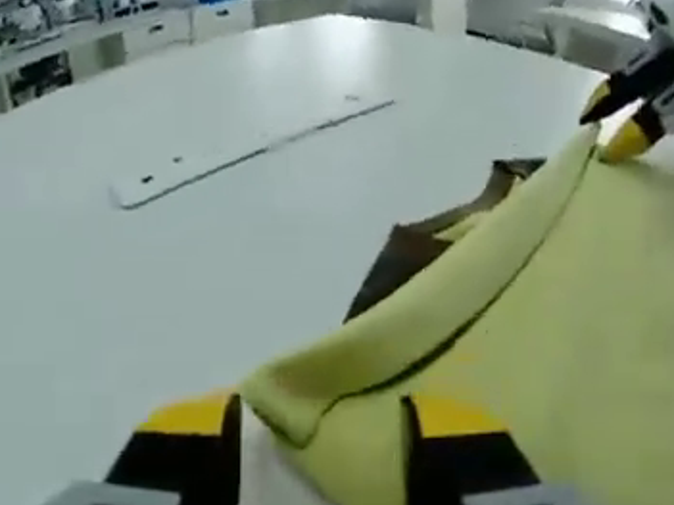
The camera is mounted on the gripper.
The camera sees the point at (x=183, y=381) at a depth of 16.3 cm.
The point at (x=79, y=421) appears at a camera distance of 14.2 cm.
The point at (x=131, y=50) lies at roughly 174.3 cm from the camera.
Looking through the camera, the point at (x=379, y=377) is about 15.3 cm away.
